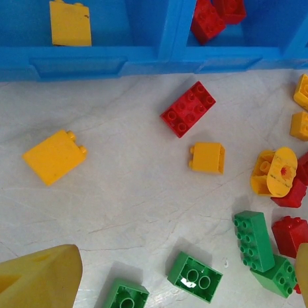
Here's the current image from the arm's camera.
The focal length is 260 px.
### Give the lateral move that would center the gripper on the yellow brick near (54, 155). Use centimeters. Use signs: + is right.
-11

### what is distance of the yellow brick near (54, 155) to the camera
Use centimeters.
21

